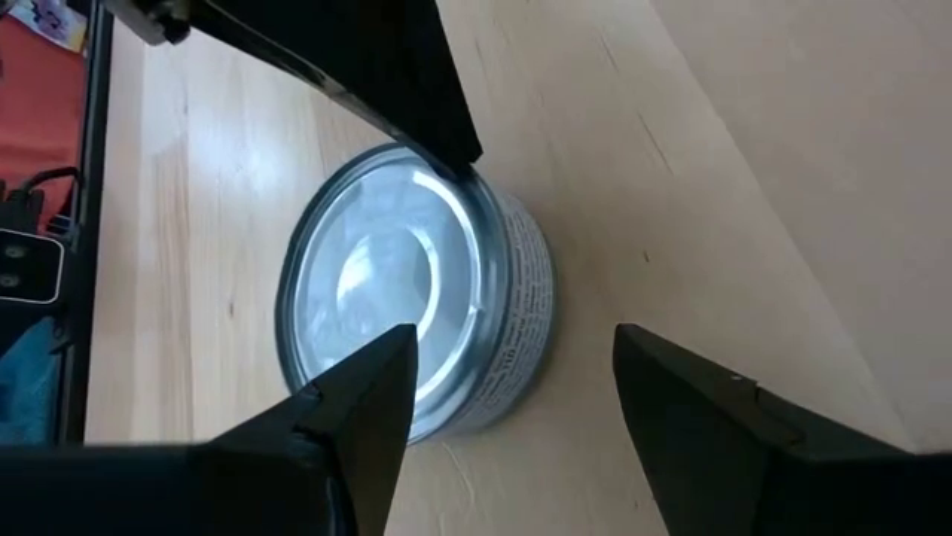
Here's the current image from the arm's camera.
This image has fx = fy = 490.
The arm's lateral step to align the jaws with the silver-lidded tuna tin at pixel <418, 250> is 1.0 inches to the left.
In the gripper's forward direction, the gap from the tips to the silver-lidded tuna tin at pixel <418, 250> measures 1.1 inches.
